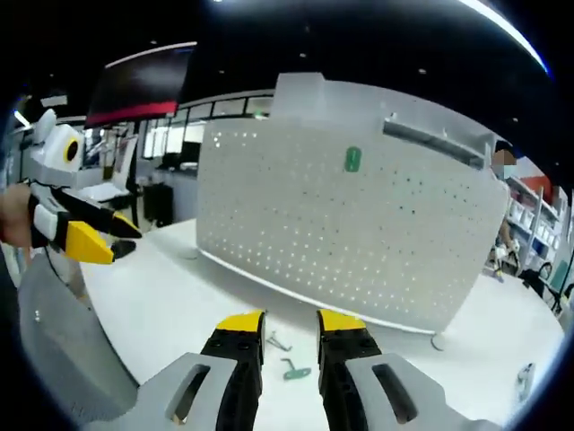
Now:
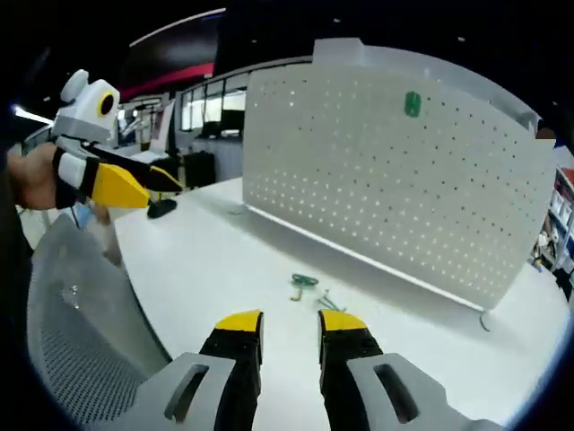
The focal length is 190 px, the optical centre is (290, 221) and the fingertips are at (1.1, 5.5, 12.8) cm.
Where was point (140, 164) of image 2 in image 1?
[103, 211]
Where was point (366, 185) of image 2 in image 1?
[308, 235]
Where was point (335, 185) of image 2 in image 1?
[280, 235]
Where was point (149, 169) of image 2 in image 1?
[111, 216]
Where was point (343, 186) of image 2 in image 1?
[287, 236]
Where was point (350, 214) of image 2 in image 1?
[293, 261]
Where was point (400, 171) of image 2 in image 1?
[340, 221]
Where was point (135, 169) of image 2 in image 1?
[99, 217]
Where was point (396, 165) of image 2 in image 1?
[337, 215]
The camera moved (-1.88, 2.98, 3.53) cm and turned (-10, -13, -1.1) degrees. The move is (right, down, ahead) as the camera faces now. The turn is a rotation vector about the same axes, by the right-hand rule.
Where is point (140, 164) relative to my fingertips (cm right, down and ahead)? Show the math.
Same point in image 1: (103, 211)
Lens distortion: too large to triangulate
Depth by eye ≈ 15.5 cm
Right of the camera ≈ -16.6 cm
Down from the camera ≈ -6.3 cm
Offset = (right, down, depth) - fingertips = (-16.6, -6.3, 15.5) - (1.1, 5.5, 12.8) = (-17.7, -11.8, 2.7) cm
Between the fingers? no
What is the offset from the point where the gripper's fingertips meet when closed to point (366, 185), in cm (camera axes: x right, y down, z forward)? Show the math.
Same point in image 1: (308, 235)
Lens distortion: too large to triangulate
Depth by eye ≈ 31.7 cm
Right of the camera ≈ 13.6 cm
Down from the camera ≈ -6.5 cm
Offset = (right, down, depth) - fingertips = (13.6, -6.5, 31.7) - (1.1, 5.5, 12.8) = (12.5, -12.0, 18.9) cm
Between the fingers? no
